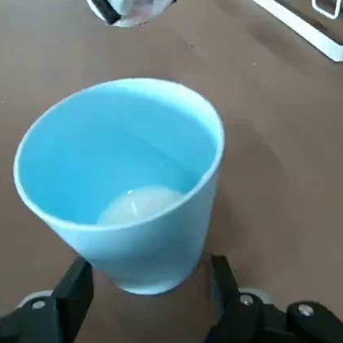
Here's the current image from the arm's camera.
finger-to-stiff-looking cup at 146,245 gap - 61 millimetres
